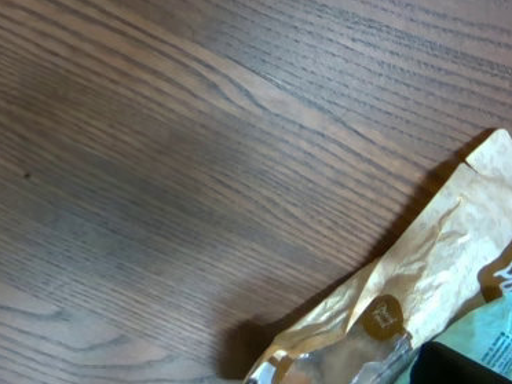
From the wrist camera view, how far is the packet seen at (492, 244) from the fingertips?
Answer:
roughly 7.8 inches
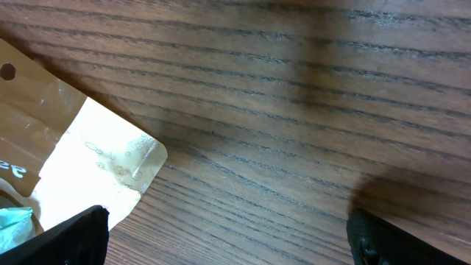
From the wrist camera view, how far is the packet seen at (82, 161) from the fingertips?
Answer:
roughly 3.0 inches
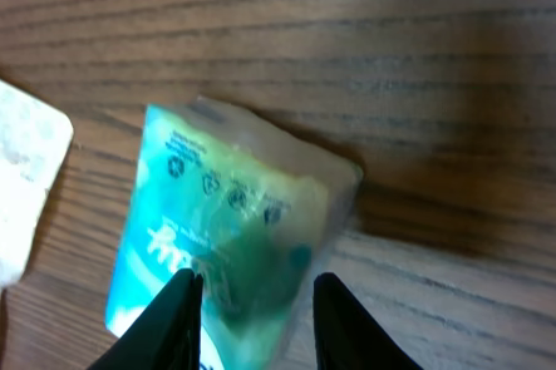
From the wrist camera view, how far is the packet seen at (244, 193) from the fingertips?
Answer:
roughly 1.0 inches
